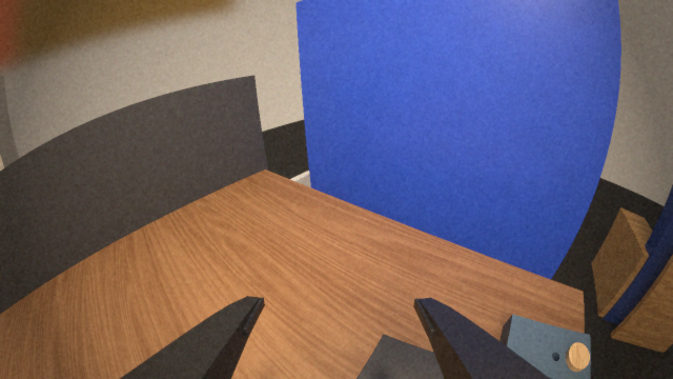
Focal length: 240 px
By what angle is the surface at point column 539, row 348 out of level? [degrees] 0
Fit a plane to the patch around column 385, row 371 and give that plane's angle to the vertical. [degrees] 90
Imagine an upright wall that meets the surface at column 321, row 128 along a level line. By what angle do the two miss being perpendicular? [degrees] 90
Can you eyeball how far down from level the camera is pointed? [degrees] 28
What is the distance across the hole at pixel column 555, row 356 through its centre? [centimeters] 1.4
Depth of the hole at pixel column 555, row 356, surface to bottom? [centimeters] 1.3
